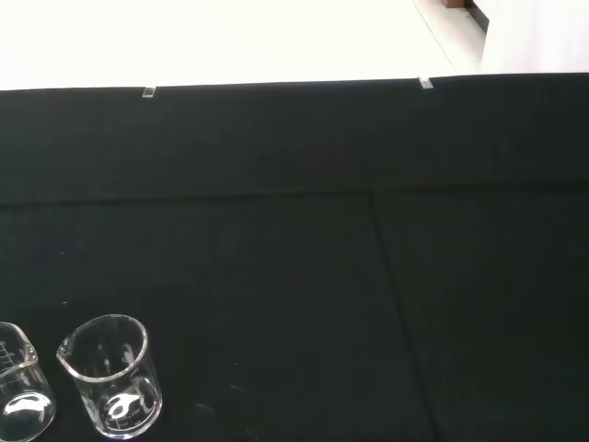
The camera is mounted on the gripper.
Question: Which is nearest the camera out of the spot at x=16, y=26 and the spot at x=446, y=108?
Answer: the spot at x=446, y=108

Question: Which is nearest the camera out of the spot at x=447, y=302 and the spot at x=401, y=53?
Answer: the spot at x=447, y=302

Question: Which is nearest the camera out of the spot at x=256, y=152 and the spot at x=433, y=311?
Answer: the spot at x=433, y=311

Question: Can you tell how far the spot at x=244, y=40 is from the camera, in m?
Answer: 2.132 m

